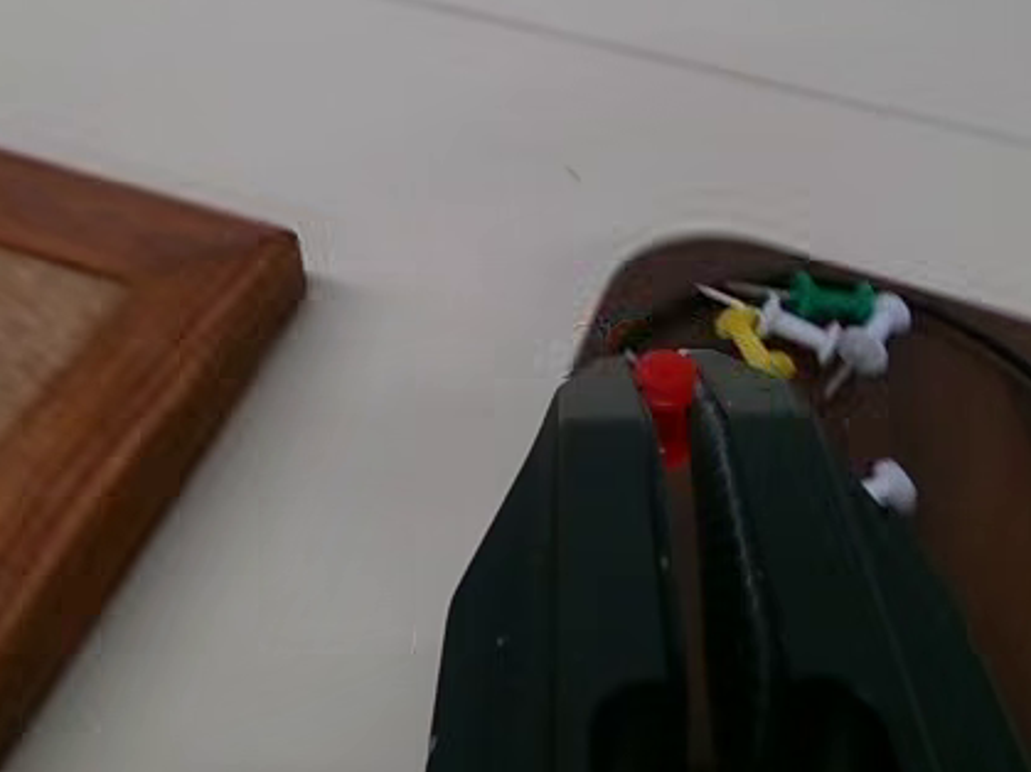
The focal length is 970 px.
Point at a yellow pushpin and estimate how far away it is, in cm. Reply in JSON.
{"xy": [734, 323], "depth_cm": 15.6}
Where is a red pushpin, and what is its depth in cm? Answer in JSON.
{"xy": [663, 374], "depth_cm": 9.1}
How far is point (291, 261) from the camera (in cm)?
15.4
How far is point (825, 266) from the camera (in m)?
0.166
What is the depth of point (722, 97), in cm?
21.3
